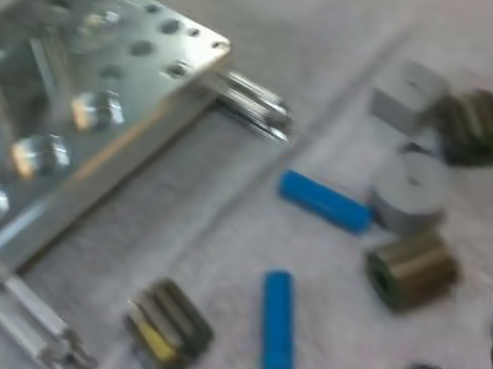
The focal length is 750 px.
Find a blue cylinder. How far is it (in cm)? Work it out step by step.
Position in the image: (310, 194)
Opposite edges: (281, 181), (369, 224)
Apparent size = √((369 − 281)² + (224 − 181)²) = 98 px
Actual size ≈ 6.2 cm
Depth = focal length × actual size / apparent size = 750 × 6.2 / 98 = 47.4 cm
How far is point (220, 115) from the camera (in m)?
0.557
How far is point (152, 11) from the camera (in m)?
0.561
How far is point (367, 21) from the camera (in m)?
0.606
